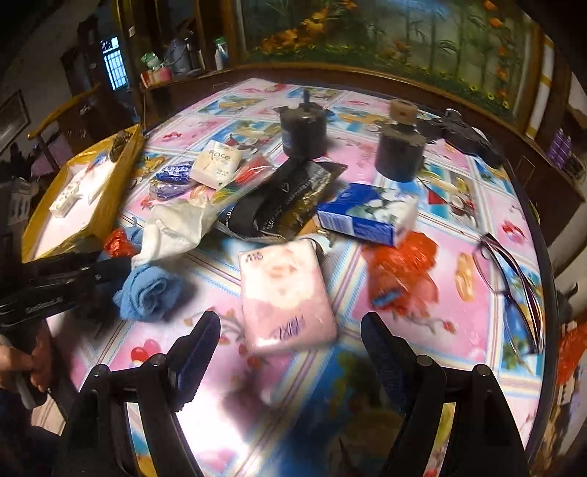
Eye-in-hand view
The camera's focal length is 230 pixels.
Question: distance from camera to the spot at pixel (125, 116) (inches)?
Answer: approx. 96.7 inches

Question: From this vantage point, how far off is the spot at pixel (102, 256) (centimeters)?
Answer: approx. 15.4 centimeters

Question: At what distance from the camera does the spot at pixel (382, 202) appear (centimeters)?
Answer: approx. 16.0 centimeters

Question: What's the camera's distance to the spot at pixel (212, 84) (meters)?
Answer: approx. 1.185 meters

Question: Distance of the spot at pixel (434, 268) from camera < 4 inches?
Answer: no

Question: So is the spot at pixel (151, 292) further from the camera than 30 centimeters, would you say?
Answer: no

